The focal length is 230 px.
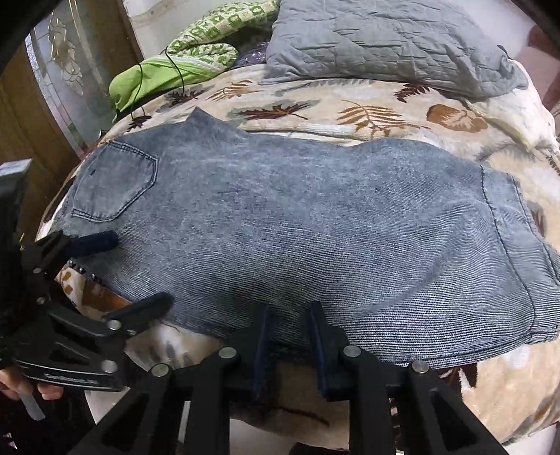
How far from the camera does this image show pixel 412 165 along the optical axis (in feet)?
0.511

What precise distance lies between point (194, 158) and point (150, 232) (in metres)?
0.096

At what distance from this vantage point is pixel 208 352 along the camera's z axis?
12.0cm

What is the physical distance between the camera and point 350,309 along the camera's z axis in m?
0.113

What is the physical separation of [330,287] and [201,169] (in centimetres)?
16.5

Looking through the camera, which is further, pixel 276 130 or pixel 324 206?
pixel 276 130

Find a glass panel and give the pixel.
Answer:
(56, 77)

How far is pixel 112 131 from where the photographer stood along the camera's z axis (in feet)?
1.573

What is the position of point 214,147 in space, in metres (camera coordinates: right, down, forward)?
(-0.075, -0.094, 0.239)

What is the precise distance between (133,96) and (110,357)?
0.774 metres

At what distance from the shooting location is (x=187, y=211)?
18.0 centimetres

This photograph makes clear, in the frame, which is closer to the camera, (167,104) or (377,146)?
(377,146)

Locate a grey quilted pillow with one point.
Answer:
[385,37]

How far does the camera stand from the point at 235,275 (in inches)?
5.43

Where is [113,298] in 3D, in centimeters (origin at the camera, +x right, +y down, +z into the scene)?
(-15.4, 6.0, 15.7)

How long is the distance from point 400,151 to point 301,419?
21.1 cm

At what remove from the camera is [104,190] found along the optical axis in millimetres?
219

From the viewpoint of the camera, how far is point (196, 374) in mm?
58

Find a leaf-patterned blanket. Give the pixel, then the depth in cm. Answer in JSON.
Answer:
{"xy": [355, 114], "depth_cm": 28.4}

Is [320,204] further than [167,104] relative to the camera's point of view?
No

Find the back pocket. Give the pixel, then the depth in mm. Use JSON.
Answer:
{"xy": [118, 183], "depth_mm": 226}
